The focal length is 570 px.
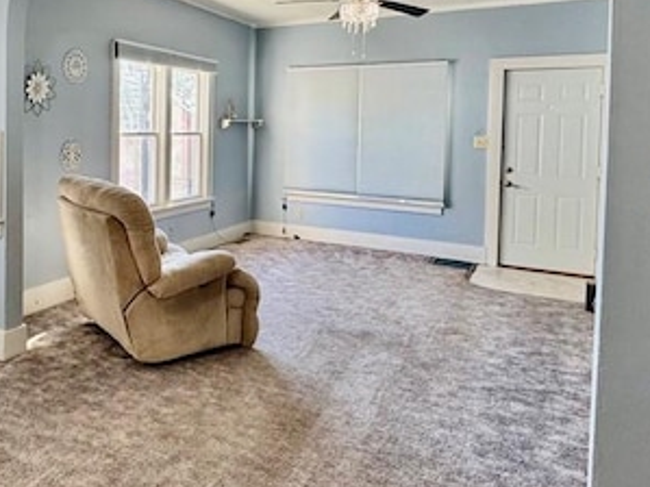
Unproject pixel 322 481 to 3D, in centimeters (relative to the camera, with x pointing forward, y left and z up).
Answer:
(253, 5, -92)

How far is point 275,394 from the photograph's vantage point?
320 centimetres

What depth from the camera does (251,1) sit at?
559 centimetres

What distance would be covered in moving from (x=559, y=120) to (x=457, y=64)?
109 cm

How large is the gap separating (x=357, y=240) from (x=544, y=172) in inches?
79.5

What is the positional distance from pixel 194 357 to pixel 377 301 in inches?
75.6

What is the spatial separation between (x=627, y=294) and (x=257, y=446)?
154cm

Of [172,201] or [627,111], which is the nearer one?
[627,111]

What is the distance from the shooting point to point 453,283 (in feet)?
19.0

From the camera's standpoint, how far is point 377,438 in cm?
293

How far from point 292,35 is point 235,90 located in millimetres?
978

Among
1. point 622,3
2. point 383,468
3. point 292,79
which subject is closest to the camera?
point 622,3

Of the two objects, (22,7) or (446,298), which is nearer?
(22,7)

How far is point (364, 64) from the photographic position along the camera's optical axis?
664cm

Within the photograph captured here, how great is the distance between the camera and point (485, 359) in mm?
4041

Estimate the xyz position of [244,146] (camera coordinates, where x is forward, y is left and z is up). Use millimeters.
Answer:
(7126, 1043, 1234)

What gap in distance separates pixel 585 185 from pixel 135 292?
4.71 m

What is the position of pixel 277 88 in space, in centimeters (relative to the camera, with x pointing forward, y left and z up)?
(706, 62, 197)

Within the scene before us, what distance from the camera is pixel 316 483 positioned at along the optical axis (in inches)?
98.7

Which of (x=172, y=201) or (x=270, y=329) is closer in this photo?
(x=270, y=329)

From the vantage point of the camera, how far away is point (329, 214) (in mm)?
7132

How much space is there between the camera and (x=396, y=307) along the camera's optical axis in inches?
193

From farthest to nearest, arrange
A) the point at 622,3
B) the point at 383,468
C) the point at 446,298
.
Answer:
the point at 446,298 → the point at 383,468 → the point at 622,3
